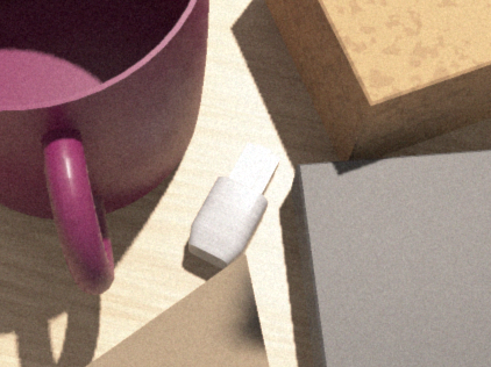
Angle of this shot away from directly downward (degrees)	21
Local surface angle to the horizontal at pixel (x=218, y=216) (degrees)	0
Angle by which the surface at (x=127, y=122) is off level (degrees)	90
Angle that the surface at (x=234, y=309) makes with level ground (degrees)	77
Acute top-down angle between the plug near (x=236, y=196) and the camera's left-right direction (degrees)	63
